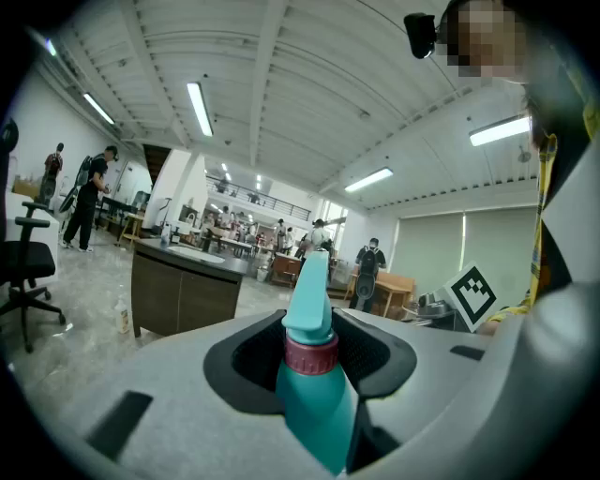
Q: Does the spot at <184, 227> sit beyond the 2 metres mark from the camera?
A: Yes
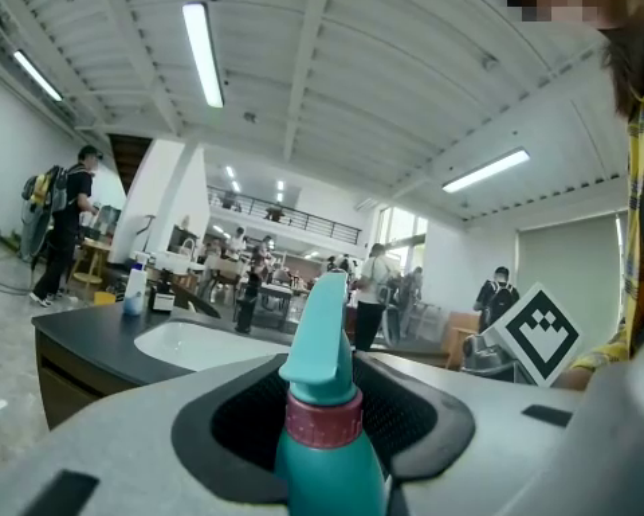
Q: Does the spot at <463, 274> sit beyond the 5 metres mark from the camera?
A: No
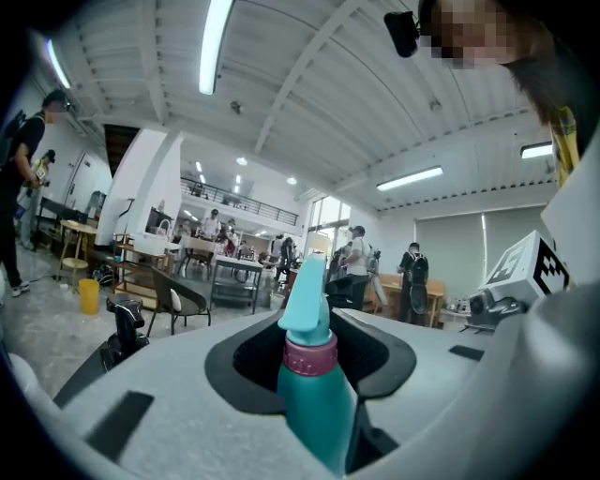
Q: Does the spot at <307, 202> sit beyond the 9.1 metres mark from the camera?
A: No
